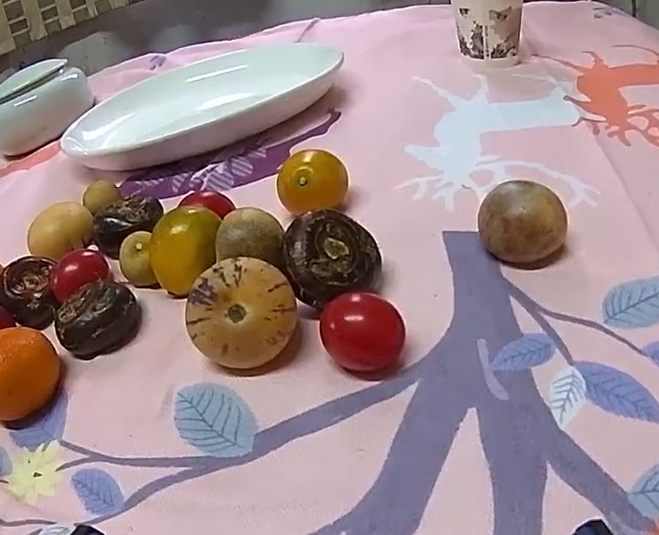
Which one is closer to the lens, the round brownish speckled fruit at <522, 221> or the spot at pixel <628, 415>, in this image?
The spot at pixel <628, 415>
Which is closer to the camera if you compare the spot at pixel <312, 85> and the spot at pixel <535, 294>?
The spot at pixel <535, 294>
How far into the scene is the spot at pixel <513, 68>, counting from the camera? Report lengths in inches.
17.7 inches
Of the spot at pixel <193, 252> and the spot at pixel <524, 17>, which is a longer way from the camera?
The spot at pixel <524, 17>
